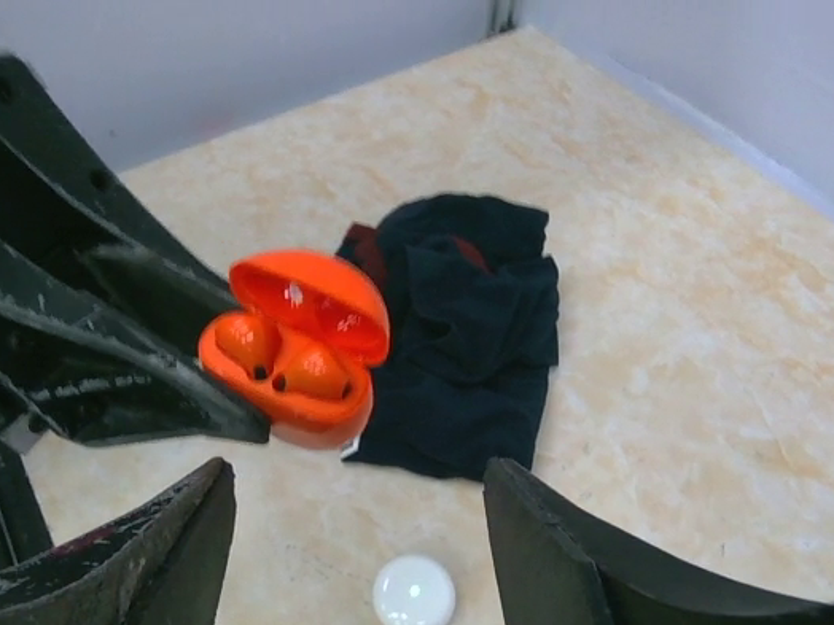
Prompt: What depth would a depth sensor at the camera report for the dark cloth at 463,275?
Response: About 44.7 cm

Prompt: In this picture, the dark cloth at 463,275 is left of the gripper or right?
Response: Right

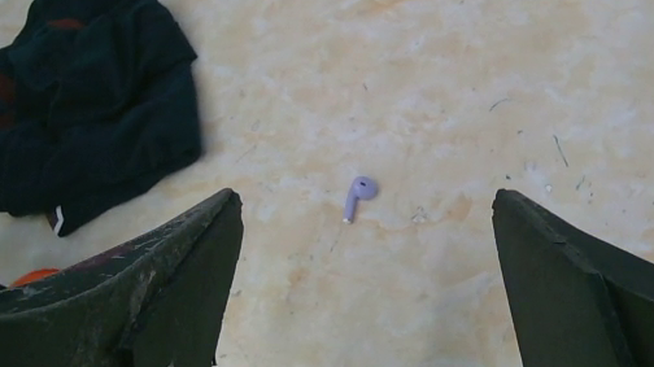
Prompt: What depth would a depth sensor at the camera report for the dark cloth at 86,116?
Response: About 38.6 cm

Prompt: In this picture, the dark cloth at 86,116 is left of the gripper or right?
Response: Left

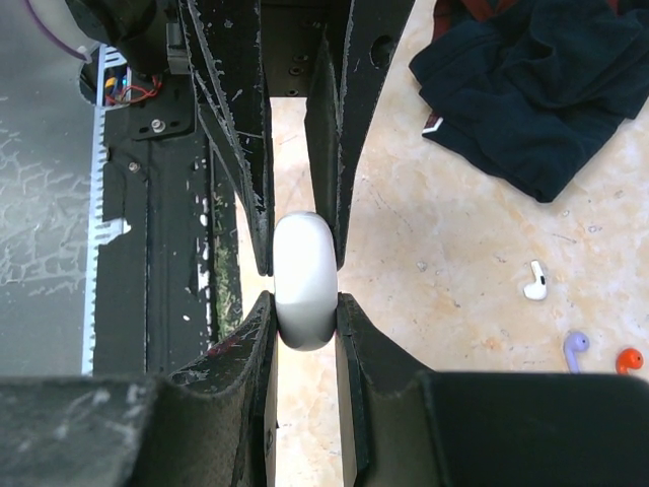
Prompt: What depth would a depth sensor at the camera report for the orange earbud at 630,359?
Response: About 29.4 cm

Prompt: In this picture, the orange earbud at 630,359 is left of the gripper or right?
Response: Right

